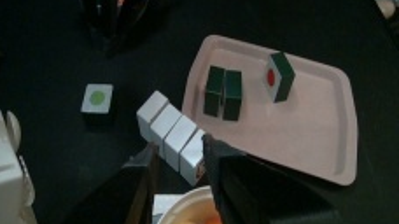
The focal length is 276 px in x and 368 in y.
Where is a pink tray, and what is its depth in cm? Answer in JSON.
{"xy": [301, 128], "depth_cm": 39.5}
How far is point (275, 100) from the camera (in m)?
0.41
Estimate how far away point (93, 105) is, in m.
0.39
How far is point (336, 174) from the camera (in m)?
0.35
